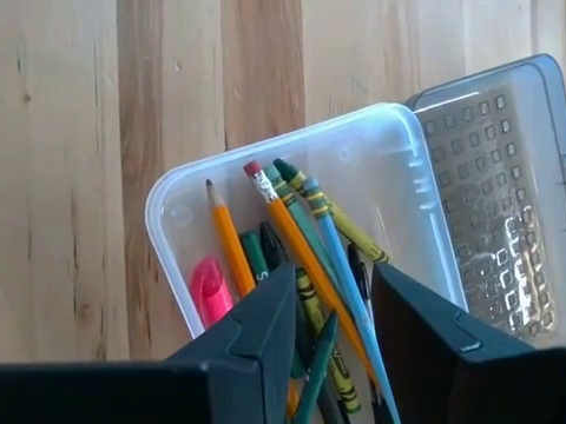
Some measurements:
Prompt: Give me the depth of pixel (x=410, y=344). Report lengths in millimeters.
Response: around 73 mm

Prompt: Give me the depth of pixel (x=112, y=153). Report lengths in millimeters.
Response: around 151 mm

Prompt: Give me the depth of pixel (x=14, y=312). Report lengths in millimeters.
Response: around 135 mm

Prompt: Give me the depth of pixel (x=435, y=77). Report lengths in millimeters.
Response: around 245 mm

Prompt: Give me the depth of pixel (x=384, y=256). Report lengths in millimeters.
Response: around 205 mm

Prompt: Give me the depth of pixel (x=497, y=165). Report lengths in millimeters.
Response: around 253 mm

